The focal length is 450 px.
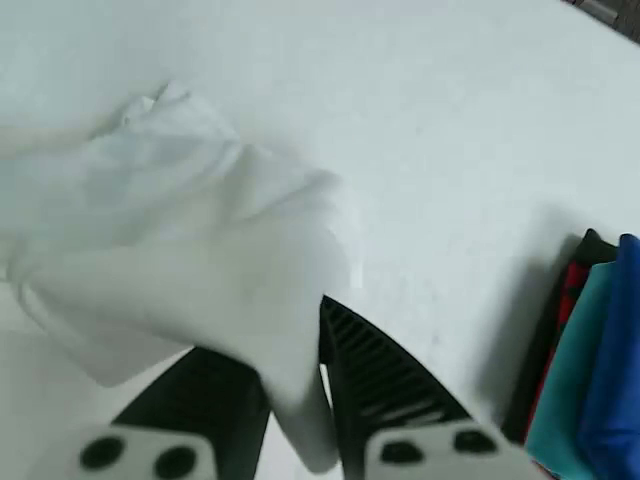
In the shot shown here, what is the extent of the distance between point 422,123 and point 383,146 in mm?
32

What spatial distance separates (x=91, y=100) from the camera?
28.7 centimetres

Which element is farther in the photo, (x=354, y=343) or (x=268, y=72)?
(x=268, y=72)

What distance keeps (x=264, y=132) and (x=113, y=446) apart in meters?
0.244

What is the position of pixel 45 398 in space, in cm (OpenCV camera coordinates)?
(-16.0, 9.0, 25.5)

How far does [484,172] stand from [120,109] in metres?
0.240

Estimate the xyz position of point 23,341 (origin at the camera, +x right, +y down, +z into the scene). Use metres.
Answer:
(-0.176, 0.058, 0.260)

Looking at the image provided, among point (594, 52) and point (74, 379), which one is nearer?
point (74, 379)

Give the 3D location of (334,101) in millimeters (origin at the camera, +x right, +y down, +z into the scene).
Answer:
(4, -93, 303)

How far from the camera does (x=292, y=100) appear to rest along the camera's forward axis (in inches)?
11.82

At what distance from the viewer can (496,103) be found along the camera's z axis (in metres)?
0.313

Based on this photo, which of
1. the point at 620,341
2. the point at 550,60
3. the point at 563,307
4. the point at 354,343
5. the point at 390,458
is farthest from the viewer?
the point at 550,60

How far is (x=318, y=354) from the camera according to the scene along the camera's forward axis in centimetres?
12.1

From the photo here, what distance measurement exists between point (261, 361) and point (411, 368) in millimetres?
36

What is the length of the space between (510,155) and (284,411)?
0.847 feet

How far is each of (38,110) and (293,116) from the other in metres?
0.159

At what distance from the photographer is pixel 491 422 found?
273 millimetres

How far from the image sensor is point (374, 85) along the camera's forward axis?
308mm

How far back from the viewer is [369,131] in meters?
0.301

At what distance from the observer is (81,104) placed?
28.5cm

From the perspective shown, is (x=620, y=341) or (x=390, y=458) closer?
(x=390, y=458)

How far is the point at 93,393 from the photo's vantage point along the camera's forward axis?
0.847 ft

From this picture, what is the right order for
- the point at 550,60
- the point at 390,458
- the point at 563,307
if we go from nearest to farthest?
the point at 390,458 → the point at 563,307 → the point at 550,60
